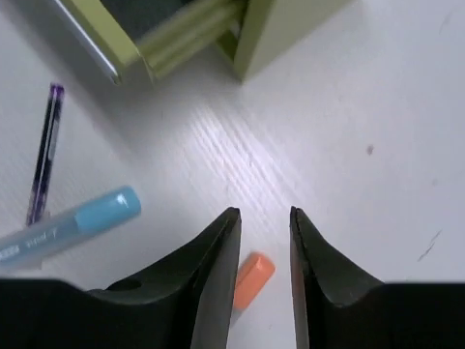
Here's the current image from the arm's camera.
Query: so is the dark pen left of the tool tip or what
Return JSON.
Result: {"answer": true}
Query: How far is the light blue highlighter in front of your fingers, counting only the gripper's forward direction, in centimeters? Return JSON.
Result: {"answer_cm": 6.1}
Query: Camera distance of the dark pen, in centimeters? Return JSON.
Result: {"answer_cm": 28.9}
Query: How far to the left or right of where the gripper is pointing is the light blue highlighter, in centimeters? Return JSON. Count right as positive.
Result: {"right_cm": -15.3}
